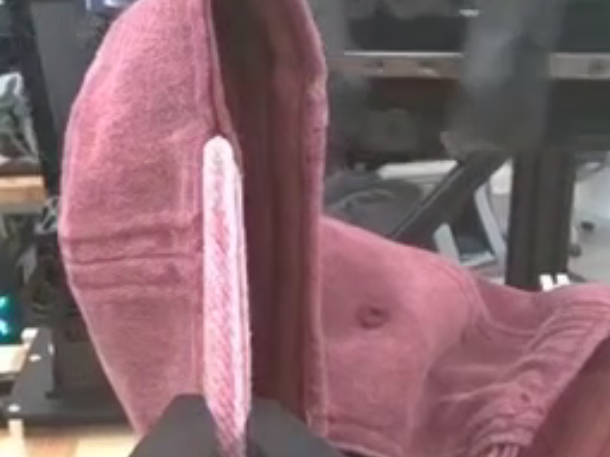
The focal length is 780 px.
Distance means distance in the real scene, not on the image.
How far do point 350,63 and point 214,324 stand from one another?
23.8cm

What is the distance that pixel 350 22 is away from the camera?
12.76 inches

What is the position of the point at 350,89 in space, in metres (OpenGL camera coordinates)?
(0.017, 0.055, -0.327)

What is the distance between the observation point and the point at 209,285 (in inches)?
4.14

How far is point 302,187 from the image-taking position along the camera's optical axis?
0.445ft

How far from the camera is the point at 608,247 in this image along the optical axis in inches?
150.98

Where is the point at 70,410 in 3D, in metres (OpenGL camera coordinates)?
(-0.186, -0.144, -0.587)

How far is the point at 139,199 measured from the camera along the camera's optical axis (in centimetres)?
12.0

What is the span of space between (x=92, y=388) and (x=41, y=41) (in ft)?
0.901

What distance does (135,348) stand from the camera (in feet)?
0.399

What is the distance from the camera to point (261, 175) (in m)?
0.135

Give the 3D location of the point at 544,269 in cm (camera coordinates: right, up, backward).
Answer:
(17.9, -3.3, -63.8)

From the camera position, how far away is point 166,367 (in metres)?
0.120

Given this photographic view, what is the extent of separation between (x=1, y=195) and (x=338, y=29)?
64.10 inches

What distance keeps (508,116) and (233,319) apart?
0.241 metres

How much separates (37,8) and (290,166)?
0.457 meters

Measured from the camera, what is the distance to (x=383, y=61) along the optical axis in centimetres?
32.4
